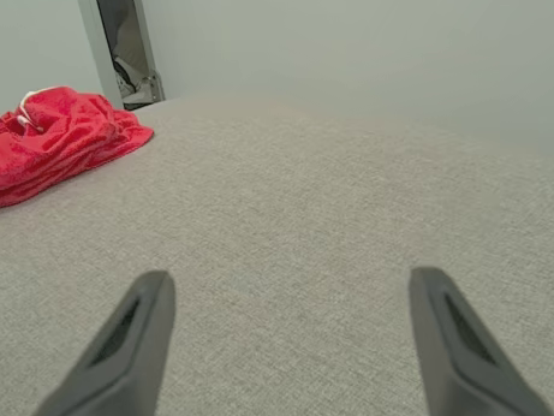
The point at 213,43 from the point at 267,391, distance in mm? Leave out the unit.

936

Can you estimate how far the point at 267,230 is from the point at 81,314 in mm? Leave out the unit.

118

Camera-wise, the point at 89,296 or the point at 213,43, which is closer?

point at 89,296

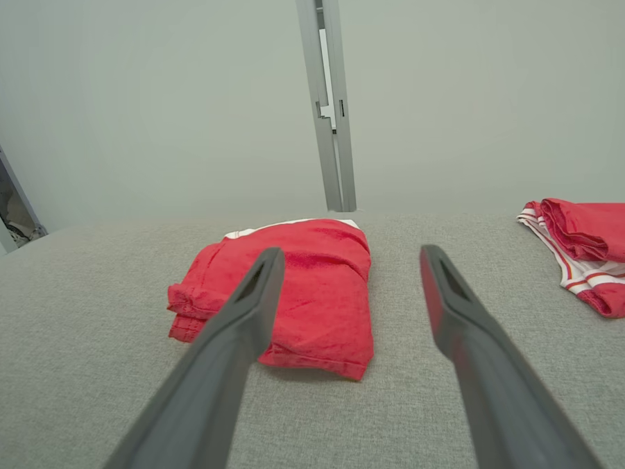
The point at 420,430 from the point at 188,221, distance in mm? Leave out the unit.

484

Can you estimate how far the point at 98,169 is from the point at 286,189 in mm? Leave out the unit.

562

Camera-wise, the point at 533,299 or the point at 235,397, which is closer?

point at 235,397

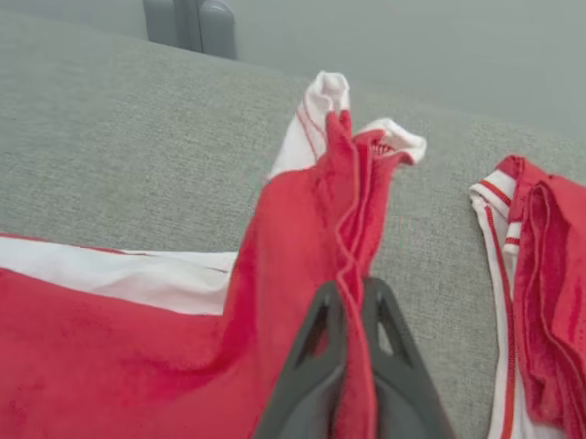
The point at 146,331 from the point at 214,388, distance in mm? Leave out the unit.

30

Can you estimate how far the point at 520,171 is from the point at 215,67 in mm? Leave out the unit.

188

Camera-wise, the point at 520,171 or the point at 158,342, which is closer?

point at 158,342

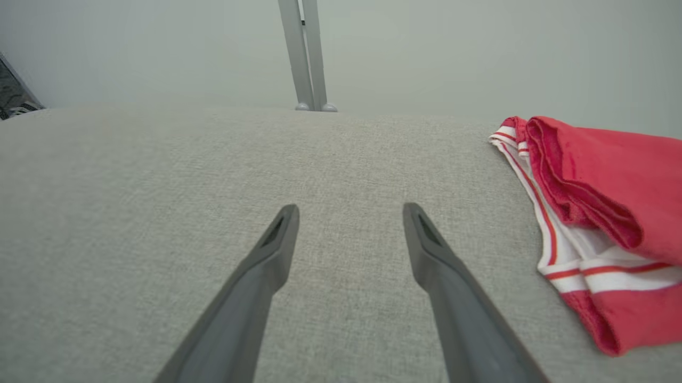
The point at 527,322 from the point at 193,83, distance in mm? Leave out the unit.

826

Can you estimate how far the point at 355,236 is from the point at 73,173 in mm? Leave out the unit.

295

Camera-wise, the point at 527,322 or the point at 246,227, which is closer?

point at 527,322

